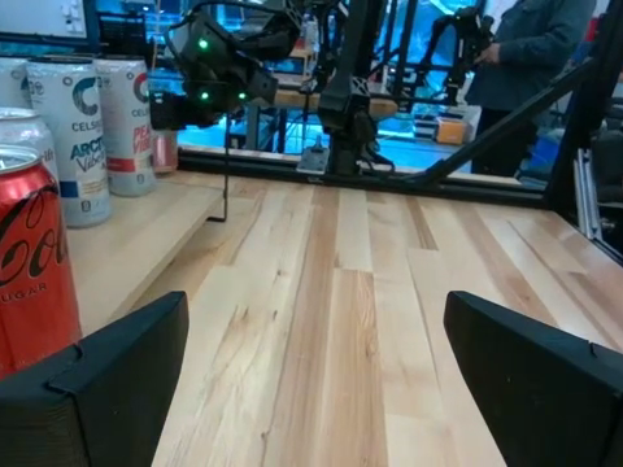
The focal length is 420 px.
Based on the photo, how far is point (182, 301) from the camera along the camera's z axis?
100 millimetres

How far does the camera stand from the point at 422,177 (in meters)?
0.784

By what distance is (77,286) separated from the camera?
1.037 ft

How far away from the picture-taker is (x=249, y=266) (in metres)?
0.466

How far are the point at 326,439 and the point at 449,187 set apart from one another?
2.001 ft

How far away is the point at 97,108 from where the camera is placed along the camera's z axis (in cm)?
38.5

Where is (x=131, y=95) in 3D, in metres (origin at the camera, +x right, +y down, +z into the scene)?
(-0.191, -0.147, 0.433)

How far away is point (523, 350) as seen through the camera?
81 mm

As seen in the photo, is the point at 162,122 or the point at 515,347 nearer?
the point at 515,347

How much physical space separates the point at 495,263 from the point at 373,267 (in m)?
0.168

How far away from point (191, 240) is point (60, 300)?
0.956 ft

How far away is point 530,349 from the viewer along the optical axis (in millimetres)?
79

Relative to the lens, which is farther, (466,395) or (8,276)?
(466,395)

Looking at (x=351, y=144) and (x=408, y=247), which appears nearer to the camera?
(x=408, y=247)

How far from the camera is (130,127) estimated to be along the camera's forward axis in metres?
0.448

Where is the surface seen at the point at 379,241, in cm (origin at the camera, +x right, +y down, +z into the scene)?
(8.9, 1.1, 56.8)

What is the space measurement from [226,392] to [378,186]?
54.7 cm
